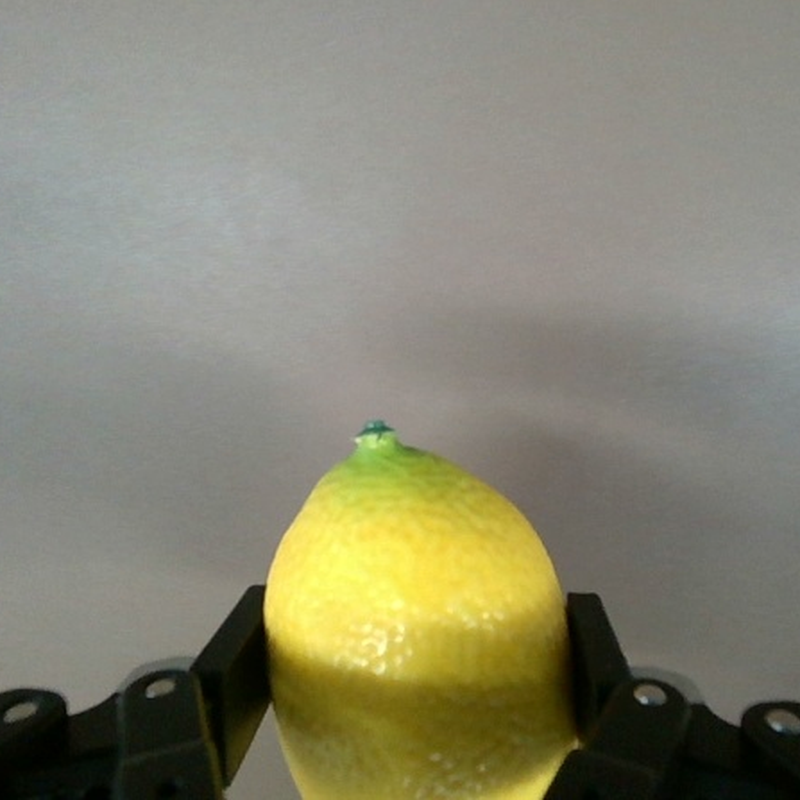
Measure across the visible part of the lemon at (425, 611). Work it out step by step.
True size ≈ 5.7 cm
Edges: (265, 611), (562, 611)
Apparent size = 562 − 265 = 297 px
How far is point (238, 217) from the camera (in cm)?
25.5
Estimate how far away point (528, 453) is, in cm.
27.1
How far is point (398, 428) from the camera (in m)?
0.268
